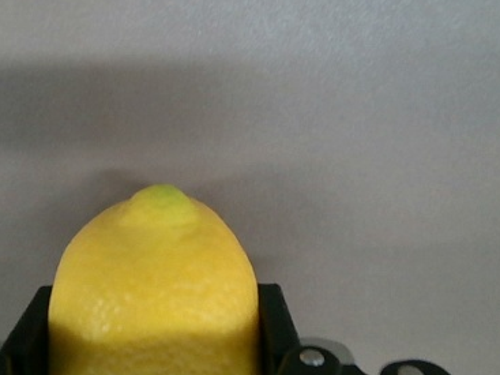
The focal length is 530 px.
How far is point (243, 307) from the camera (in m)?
0.136
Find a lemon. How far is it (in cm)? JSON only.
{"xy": [153, 311], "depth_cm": 12.7}
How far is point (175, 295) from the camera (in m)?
0.130
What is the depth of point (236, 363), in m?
0.130
